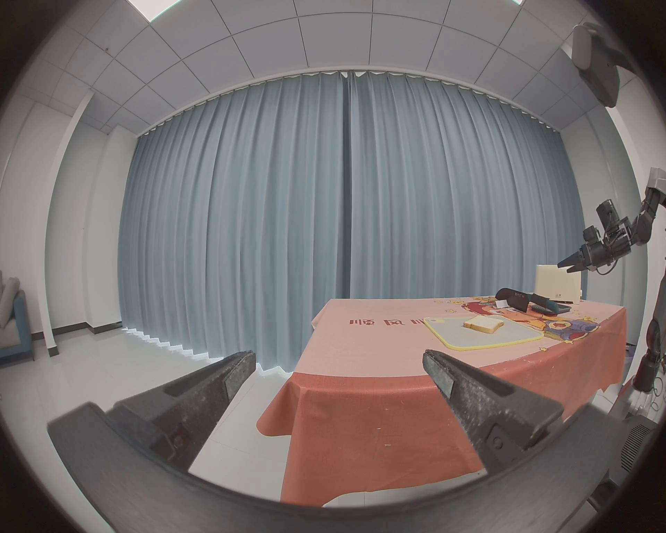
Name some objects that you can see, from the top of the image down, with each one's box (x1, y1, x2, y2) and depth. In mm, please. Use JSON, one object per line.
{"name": "blue curtain", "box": [118, 73, 346, 371], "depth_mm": 1364}
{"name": "bread slice", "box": [463, 315, 504, 334], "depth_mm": 335}
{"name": "grey cutting board", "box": [424, 316, 543, 351], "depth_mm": 348}

